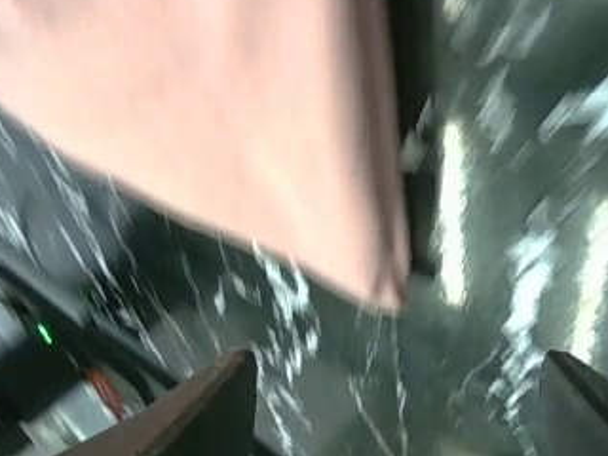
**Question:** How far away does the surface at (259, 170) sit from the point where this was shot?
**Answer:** Maybe 0.19 m.

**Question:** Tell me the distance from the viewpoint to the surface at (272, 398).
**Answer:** Depth: 0.36 m.

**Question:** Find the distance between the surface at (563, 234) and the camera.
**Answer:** 0.15 m or so.

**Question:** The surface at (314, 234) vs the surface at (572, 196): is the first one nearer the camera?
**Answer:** nope

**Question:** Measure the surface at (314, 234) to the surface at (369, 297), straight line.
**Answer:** Roughly 0.02 m.

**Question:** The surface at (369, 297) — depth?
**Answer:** Looks like 0.20 m.

